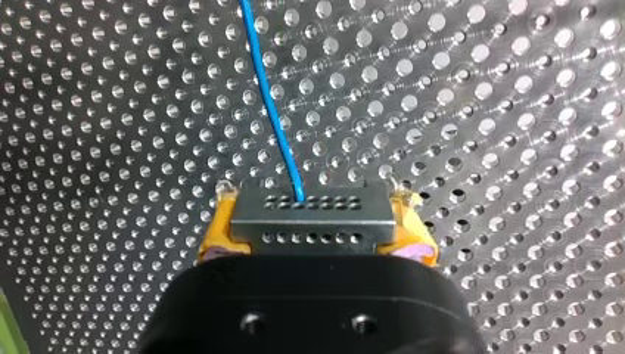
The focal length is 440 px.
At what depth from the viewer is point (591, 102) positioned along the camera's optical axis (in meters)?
0.229

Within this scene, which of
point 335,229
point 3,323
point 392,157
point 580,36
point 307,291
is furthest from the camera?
point 3,323

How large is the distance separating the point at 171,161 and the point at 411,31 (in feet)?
0.622

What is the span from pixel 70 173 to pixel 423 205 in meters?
0.281

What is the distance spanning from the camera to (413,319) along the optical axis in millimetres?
74

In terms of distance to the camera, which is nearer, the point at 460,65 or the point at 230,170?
the point at 460,65

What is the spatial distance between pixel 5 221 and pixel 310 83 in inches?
12.89

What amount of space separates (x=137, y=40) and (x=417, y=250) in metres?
0.267

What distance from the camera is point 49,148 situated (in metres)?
0.359

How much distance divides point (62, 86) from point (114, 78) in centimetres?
5.0

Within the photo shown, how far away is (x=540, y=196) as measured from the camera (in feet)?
0.831

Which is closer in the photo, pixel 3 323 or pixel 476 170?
pixel 476 170

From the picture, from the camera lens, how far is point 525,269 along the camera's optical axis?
0.271 m

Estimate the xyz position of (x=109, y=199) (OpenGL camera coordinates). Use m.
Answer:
(-0.165, -0.008, -0.359)

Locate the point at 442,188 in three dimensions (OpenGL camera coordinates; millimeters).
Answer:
(78, 1, -268)

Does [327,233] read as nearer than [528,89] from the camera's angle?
Yes

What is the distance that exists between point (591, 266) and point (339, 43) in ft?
0.642

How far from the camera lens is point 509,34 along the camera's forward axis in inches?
9.06

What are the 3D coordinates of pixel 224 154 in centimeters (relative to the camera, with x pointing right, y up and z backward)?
(-6.2, 2.5, -30.9)

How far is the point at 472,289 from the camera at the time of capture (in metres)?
0.286

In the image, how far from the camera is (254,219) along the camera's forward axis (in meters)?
0.111

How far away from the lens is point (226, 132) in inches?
11.90

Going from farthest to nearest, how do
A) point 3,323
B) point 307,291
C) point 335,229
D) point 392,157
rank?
point 3,323 > point 392,157 > point 335,229 > point 307,291
